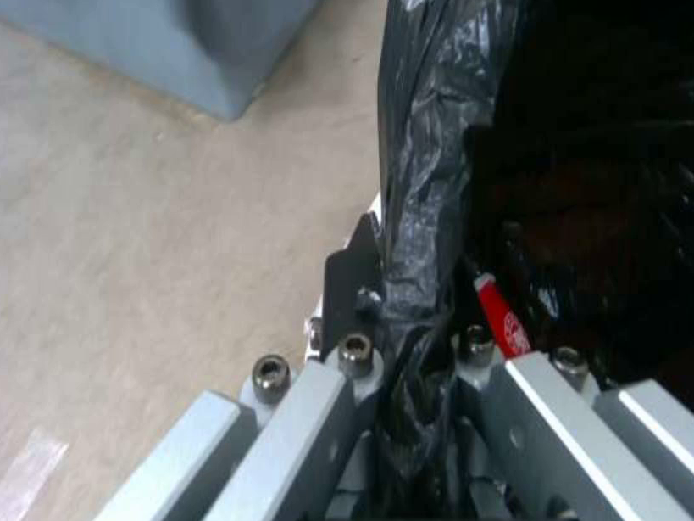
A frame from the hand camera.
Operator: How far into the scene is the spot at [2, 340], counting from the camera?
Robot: 0.474 m
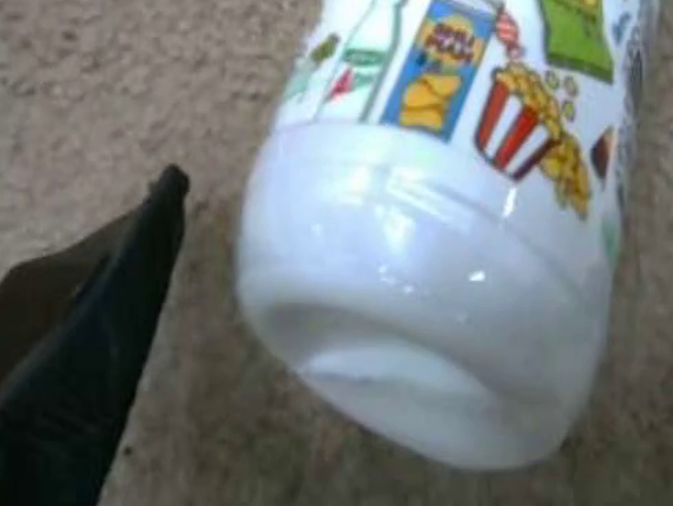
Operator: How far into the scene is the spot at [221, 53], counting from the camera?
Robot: 0.136 m
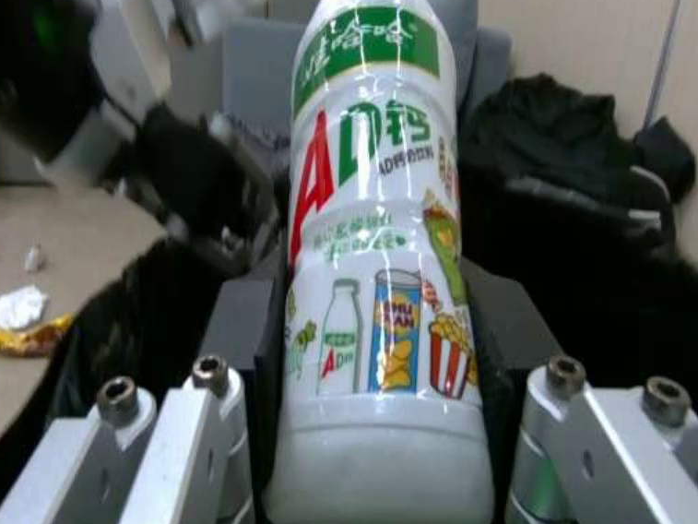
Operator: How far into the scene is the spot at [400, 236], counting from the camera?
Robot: 0.101 m
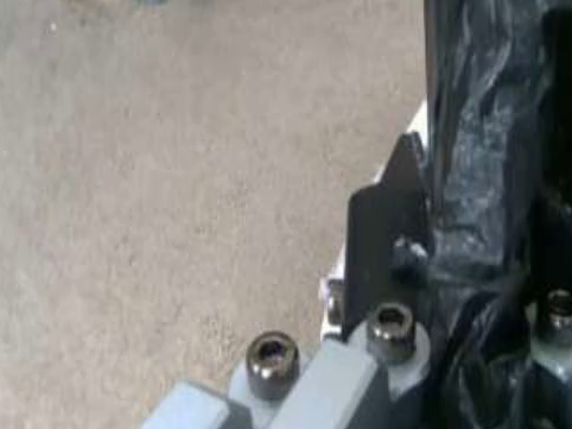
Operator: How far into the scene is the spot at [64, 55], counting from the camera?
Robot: 0.596 m
